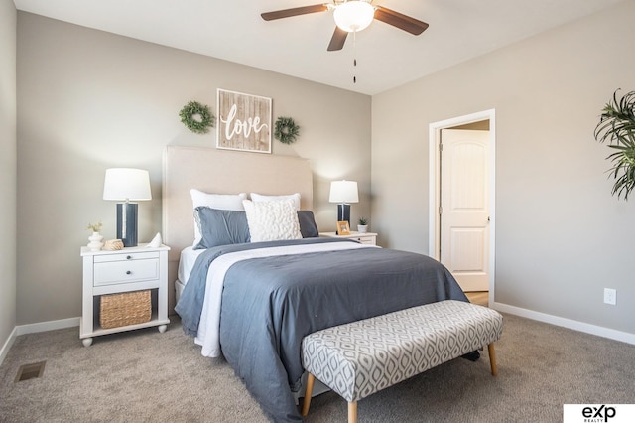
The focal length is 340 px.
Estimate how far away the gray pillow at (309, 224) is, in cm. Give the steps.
Endpoints: (305, 210), (310, 238)
True span ≈ 29.3 cm
Span in pixels = sqrt((310 - 305)^2 + (238 - 210)^2) = 28 px
Depth = focal length * true span / span in pixels = 340 * 29.3 / 28 = 355.8 cm
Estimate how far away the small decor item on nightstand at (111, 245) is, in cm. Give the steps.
Endpoints: (102, 245), (123, 244)
True span ≈ 17.1 cm
Span in pixels = sqrt((123 - 102)^2 + (245 - 244)^2) = 21 px
Depth = focal length * true span / span in pixels = 340 * 17.1 / 21 = 276.9 cm
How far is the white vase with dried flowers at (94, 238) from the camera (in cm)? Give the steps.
Endpoints: (96, 222), (95, 251)
True span ≈ 22.9 cm
Span in pixels = sqrt((96 - 95)^2 + (251 - 222)^2) = 29 px
Depth = focal length * true span / span in pixels = 340 * 22.9 / 29 = 268.5 cm
